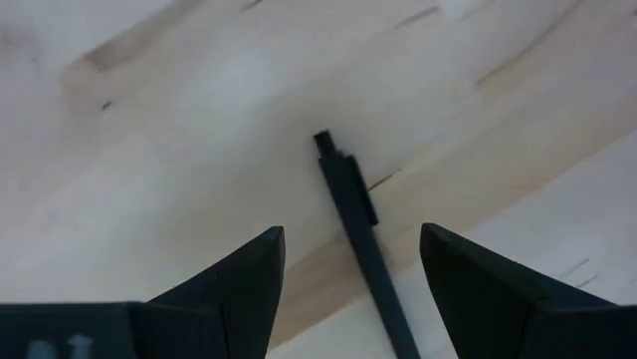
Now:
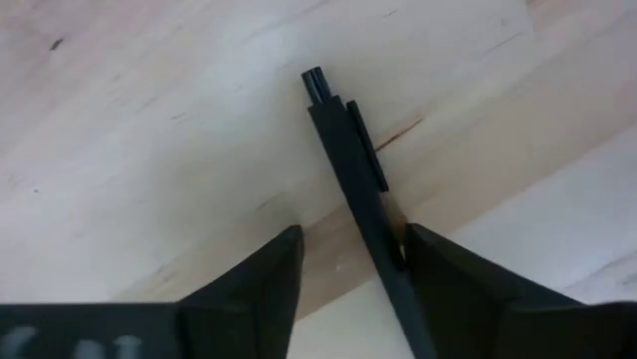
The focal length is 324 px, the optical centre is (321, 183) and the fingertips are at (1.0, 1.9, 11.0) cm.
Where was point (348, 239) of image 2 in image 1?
[343, 263]
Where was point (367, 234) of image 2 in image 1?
[359, 259]
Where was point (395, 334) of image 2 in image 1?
[383, 348]
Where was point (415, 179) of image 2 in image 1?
[396, 215]
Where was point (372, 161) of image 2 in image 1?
[366, 200]
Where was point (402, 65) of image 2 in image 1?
[385, 128]
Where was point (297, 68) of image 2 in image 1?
[303, 128]
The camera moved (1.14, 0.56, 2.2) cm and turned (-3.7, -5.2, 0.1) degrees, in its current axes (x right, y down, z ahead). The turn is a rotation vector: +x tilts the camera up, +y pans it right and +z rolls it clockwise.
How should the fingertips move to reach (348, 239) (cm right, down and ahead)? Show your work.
In image 1: (343, 263)
Lens distortion: small
Corrected for the turn = (343, 263) rotated by (3.7, 5.2, -0.1) degrees = (372, 242)
Parallax in x = 372 - 348 = 24 px
Pixels from centre = 372 - 321 = 51 px
Depth = (focal length * move right - pixels from centre * move ahead) / parallax = (324 * 1.14 - 51 * 2.2) / 24 = (369.36 - 112.2) / 24 = 257.16 / 24 = 10.7 cm
Right of the camera = (x - centre x) * depth / focal length = (348 - 321) * 10.7 / 324 = 0.9 cm
Down from the camera = (y - centre y) * depth / focal length = (239 - 183) * 10.7 / 324 = 1.8 cm
Offset = (right, down, depth) - fingertips = (0.9, 1.8, 10.7) - (1.0, 1.9, 11.0) = (-0.1, -0.1, -0.3) cm
If I closed now, would that point be between the fingertips? yes
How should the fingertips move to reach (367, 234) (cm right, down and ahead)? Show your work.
In image 1: (359, 259)
Lens distortion: small
Corrected for the turn = (359, 259) rotated by (3.7, 5.2, -0.1) degrees = (389, 238)
Parallax in x = 389 - 367 = 22 px
Pixels from centre = 389 - 321 = 68 px
Depth = (focal length * move right - pixels from centre * move ahead) / parallax = (324 * 1.14 - 68 * 2.2) / 22 = (369.36 - 149.6) / 22 = 219.76 / 22 = 10.0 cm
Right of the camera = (x - centre x) * depth / focal length = (367 - 321) * 10.0 / 324 = 1.4 cm
Down from the camera = (y - centre y) * depth / focal length = (234 - 183) * 10.0 / 324 = 1.6 cm
Offset = (right, down, depth) - fingertips = (1.4, 1.6, 10.0) - (1.0, 1.9, 11.0) = (0.4, -0.3, -1.0) cm
If I closed now, would that point be between the fingertips? yes
